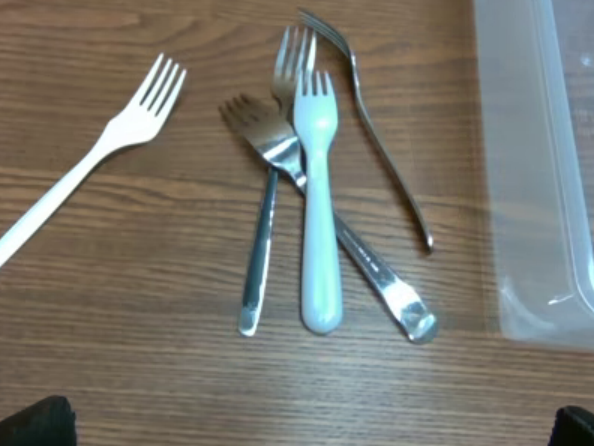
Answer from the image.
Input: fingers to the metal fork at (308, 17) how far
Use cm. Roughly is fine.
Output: 31 cm.
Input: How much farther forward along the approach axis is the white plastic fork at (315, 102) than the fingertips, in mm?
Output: 224 mm.
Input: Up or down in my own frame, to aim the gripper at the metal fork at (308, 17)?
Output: Up.
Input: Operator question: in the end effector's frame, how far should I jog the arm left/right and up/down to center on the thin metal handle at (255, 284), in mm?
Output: Left: 32 mm, then down: 63 mm.
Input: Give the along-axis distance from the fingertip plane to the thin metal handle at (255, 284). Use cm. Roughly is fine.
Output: 16 cm.
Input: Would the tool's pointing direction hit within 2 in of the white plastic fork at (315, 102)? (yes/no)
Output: Yes.
